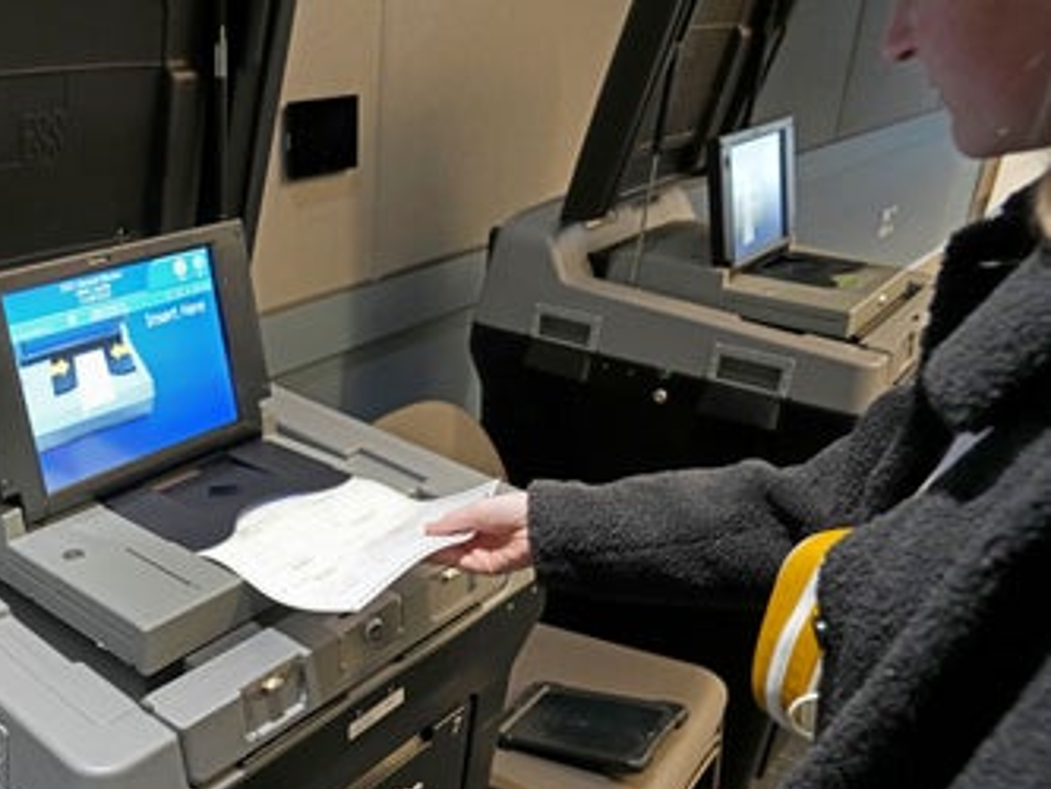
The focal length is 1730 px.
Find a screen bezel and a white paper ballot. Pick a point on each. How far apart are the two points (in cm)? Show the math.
Screen bezel: pixel (11, 399), depth ~ 154.5 cm
White paper ballot: pixel (336, 544), depth ~ 159.0 cm
Gap in the image plane ~ 31.9 cm
Depth gap = 159.0 - 154.5 = 4.5 cm
Total distance = sqrt(gap in the image plane**2 + depth gap**2) = sqrt(31.9**2 + 4.5**2) = 32.2 cm
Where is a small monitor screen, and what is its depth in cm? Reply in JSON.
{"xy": [108, 364], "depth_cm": 163.2}
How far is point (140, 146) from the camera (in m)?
1.717
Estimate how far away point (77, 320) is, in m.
1.604
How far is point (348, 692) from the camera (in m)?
1.579
